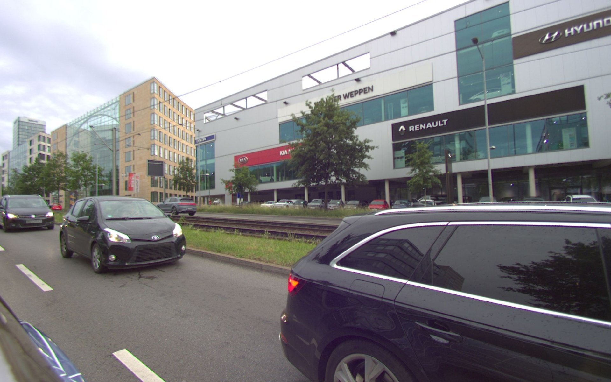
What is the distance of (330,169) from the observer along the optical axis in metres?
28.2

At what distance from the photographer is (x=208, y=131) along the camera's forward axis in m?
59.2

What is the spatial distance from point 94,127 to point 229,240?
2218cm

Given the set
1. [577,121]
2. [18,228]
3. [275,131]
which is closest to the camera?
[18,228]

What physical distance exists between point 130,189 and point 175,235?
72095 mm

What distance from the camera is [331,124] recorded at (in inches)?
1112

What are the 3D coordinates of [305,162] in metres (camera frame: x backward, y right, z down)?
(-30.81, 0.49, -2.55)

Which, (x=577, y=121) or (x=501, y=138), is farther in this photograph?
(x=501, y=138)

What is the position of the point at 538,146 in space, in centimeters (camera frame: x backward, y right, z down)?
(-2796, 2098, -371)

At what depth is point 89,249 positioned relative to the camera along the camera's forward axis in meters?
6.35

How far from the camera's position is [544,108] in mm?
27683

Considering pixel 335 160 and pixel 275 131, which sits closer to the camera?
pixel 335 160

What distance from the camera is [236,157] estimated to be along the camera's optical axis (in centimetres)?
5363

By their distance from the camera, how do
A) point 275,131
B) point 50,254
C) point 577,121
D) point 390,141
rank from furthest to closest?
point 275,131 → point 390,141 → point 577,121 → point 50,254

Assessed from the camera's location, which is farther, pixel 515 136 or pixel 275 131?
pixel 275 131

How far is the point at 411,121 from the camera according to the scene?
115 ft

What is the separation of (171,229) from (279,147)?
4151 cm

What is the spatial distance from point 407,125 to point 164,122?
6150cm

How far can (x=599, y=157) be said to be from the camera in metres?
25.5

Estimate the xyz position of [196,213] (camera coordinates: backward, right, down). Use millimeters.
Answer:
(-28207, -9276, 2022)

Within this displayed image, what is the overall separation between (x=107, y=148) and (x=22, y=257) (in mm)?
20694

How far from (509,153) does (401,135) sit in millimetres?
10597

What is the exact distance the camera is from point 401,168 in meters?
35.7
